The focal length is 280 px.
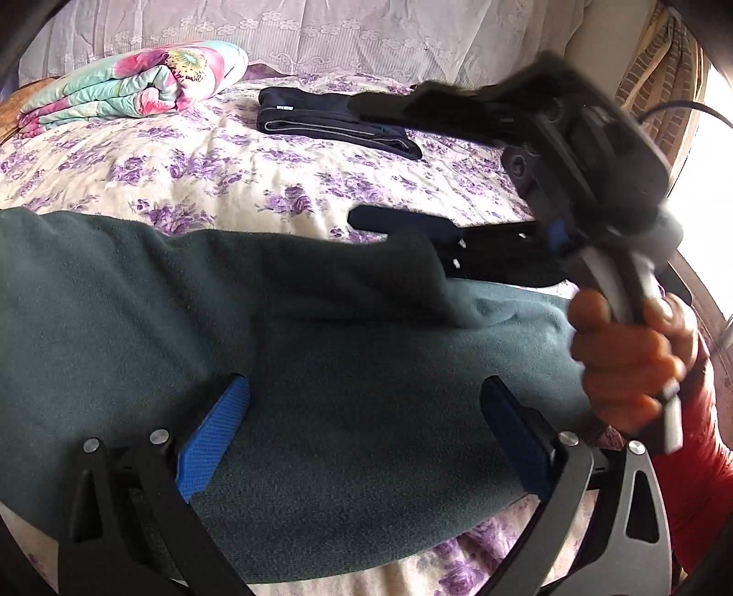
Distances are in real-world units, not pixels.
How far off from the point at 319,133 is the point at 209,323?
352mm

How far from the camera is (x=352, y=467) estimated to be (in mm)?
89

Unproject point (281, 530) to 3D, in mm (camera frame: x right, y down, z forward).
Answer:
(-27, 74, 66)

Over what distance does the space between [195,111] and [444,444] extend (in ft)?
1.542

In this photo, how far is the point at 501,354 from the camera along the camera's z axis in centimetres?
14.4

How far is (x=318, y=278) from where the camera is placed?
132 millimetres

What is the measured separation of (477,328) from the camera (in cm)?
15.2

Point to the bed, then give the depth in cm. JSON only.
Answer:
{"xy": [238, 183], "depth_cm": 20.4}

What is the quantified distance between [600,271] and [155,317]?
0.606 ft

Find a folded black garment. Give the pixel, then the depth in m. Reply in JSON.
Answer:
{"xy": [330, 124], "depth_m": 0.361}

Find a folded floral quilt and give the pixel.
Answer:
(136,86)

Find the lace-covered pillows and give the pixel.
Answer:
(320,36)

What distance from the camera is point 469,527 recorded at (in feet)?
0.257

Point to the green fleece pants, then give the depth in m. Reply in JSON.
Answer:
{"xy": [320, 366], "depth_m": 0.117}

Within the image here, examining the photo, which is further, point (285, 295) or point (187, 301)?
point (285, 295)

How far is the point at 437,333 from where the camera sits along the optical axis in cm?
14.4

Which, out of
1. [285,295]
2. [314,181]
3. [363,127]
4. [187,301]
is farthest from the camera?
[363,127]

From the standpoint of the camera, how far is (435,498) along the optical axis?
0.085 m

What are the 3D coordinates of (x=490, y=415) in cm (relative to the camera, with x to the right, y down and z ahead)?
(5.0, 4.5, 9.7)

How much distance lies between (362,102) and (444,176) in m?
0.408

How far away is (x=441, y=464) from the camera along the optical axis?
0.096 metres

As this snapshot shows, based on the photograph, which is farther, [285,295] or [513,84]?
[285,295]
